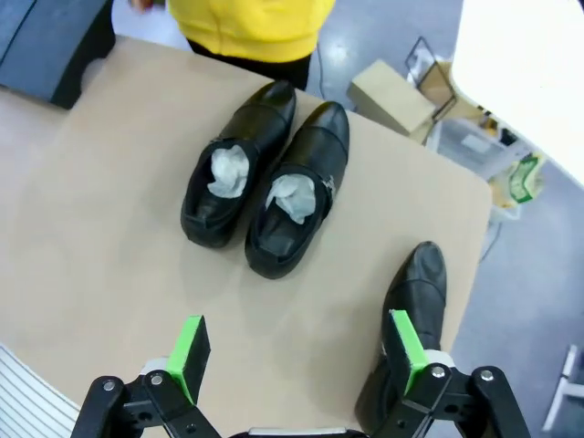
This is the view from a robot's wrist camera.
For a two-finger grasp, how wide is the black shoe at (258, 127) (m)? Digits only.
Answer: 0.072
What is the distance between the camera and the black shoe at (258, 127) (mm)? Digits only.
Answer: 412
